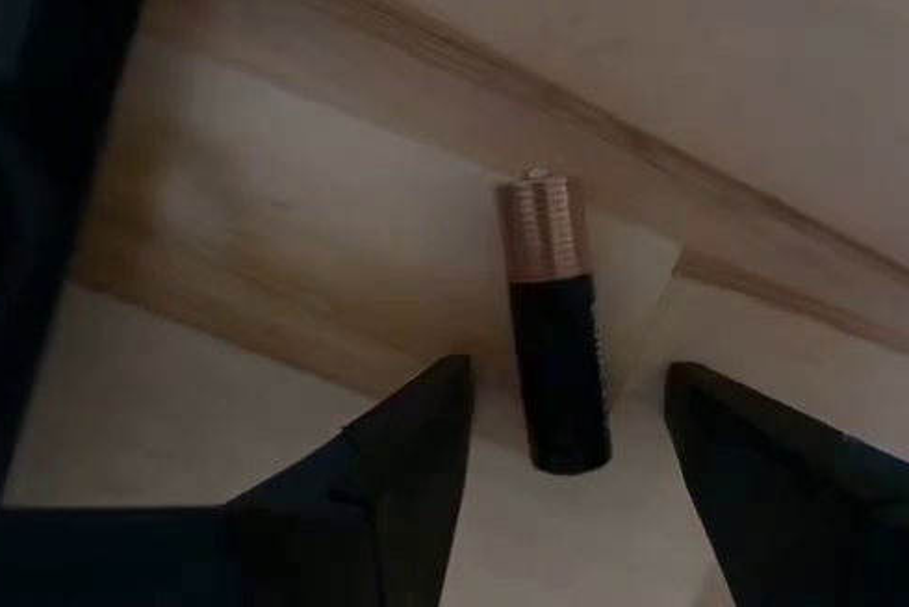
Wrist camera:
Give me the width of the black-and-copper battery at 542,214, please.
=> Maybe 0.5 in.
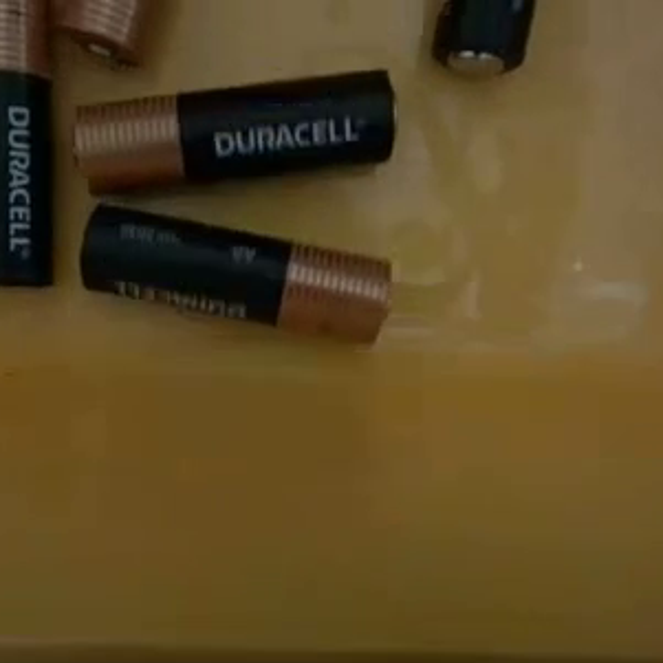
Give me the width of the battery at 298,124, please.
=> Maybe 0.5 in.
